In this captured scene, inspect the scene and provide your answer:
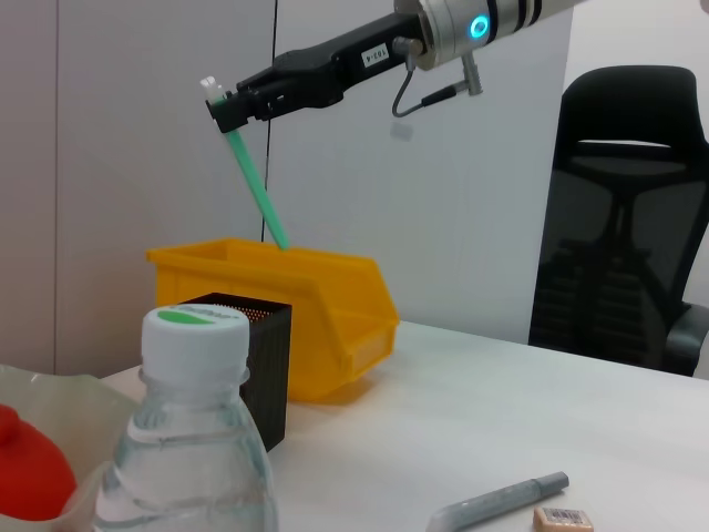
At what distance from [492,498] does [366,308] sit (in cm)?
28.4

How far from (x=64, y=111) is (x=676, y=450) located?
0.607m

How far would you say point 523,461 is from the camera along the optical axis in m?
0.529

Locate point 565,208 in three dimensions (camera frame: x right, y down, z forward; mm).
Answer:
(585, -160, 1813)

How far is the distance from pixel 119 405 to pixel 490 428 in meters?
0.312

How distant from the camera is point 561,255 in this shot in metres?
1.796

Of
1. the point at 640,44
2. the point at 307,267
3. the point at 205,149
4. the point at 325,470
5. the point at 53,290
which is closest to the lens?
the point at 325,470

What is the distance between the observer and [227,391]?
203mm

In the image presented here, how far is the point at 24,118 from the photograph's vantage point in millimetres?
572

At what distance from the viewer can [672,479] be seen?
1.707 ft

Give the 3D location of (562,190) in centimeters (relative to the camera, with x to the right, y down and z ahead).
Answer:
(58.0, -21.2, 182.7)

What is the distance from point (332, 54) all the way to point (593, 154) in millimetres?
1460

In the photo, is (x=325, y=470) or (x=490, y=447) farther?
(x=490, y=447)

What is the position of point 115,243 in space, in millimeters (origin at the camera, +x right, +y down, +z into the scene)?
(-237, -26, 696)

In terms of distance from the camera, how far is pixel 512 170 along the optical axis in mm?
879

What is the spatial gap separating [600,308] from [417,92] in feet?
3.347

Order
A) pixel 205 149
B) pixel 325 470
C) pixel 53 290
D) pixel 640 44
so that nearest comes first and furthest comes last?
pixel 325 470
pixel 53 290
pixel 205 149
pixel 640 44

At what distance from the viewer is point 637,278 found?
5.431ft

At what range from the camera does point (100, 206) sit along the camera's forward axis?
26.30 inches

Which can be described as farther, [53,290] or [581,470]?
[53,290]

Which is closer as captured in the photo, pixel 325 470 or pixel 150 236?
pixel 325 470

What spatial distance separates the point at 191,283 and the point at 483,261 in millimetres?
434

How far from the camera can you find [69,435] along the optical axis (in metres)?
0.445
